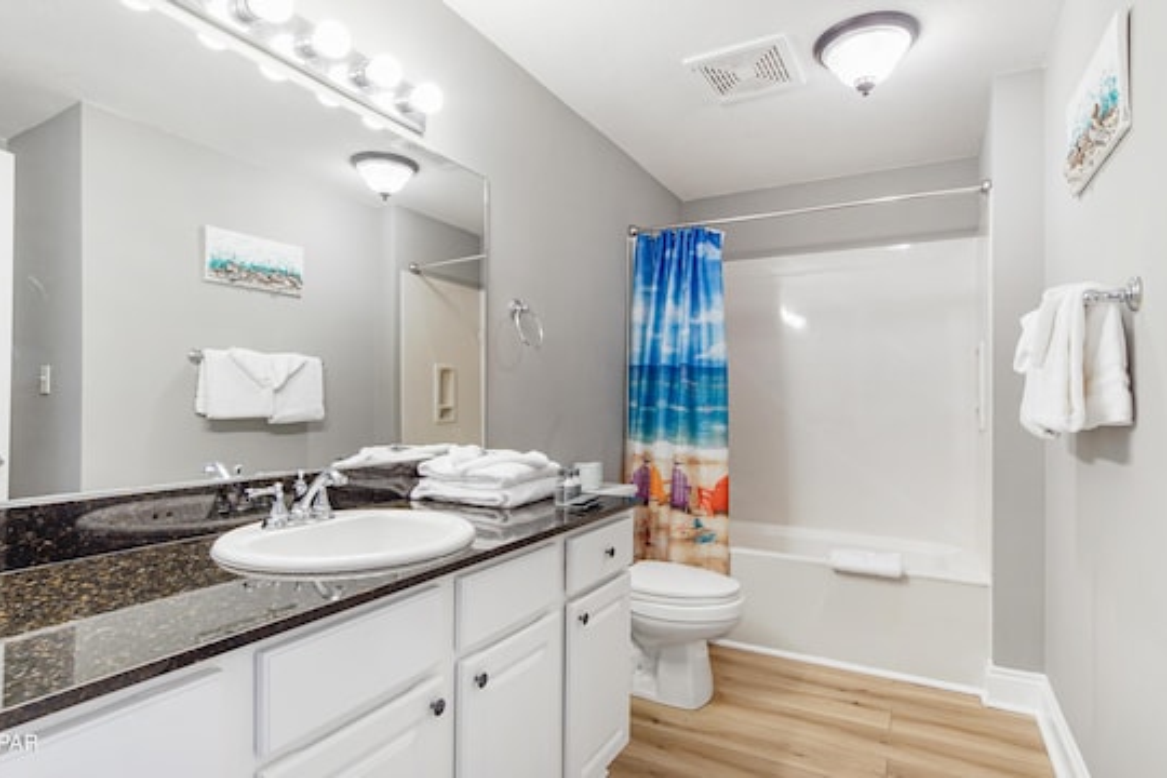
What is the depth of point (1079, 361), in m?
1.414
